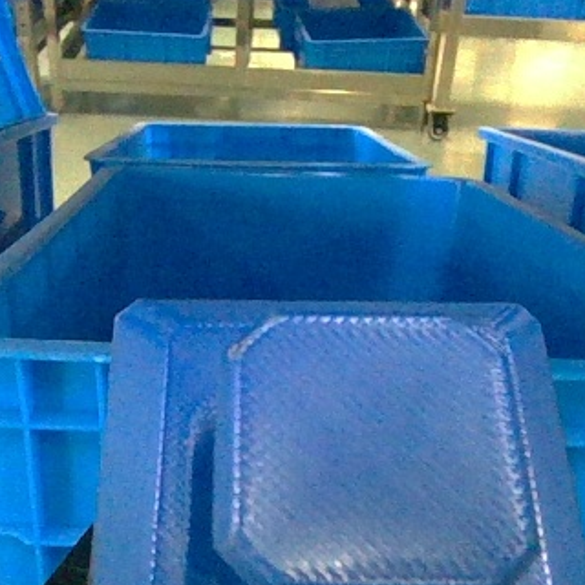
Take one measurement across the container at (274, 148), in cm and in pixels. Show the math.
True size ≈ 32.5 cm
Edge pixels: (101, 147), (401, 149)
Apparent size = √((401 - 101)² + (149 - 147)²) = 300 px
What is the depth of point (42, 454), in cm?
25.8
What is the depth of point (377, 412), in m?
0.063
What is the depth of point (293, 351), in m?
0.064
